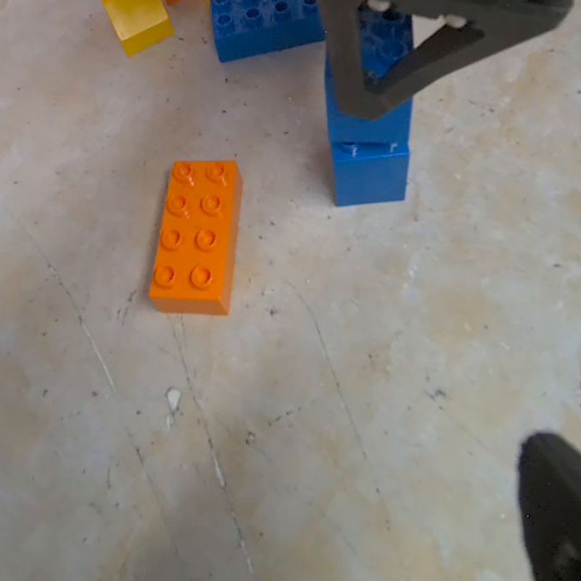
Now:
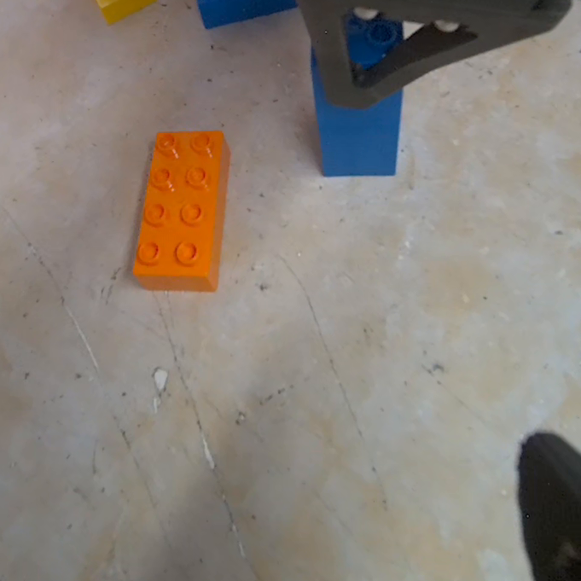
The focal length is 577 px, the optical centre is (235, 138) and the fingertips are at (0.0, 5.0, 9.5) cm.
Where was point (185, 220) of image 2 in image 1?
[200, 245]
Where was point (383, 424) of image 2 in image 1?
[387, 447]
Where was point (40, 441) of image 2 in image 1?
[57, 456]
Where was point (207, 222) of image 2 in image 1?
[221, 248]
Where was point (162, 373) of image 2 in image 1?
[175, 392]
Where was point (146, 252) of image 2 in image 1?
[162, 276]
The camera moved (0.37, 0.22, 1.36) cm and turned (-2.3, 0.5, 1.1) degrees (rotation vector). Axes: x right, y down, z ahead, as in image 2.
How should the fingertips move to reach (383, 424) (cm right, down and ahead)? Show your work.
Same point in image 1: (387, 447)
Lens distortion: small, but non-square pixels can throw off triangulation
Estimated depth ≈ 20.8 cm
Right of the camera ≈ 5.3 cm
Down from the camera ≈ 9.7 cm
From the fingertips = (right, down, depth) - fingertips = (5.3, 9.7, 20.8) - (0.0, 5.0, 9.5) = (5.3, 4.7, 11.3) cm
Between the fingers? no
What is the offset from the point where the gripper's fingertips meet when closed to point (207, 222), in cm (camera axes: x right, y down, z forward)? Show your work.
Same point in image 1: (221, 248)
Lens distortion: small, but non-square pixels can throw off triangulation
Estimated depth ≈ 23.8 cm
Right of the camera ≈ -1.1 cm
Down from the camera ≈ 3.3 cm
From the fingertips = (right, down, depth) - fingertips = (-1.1, 3.3, 23.8) - (0.0, 5.0, 9.5) = (-1.1, -1.7, 14.3) cm
Between the fingers? no
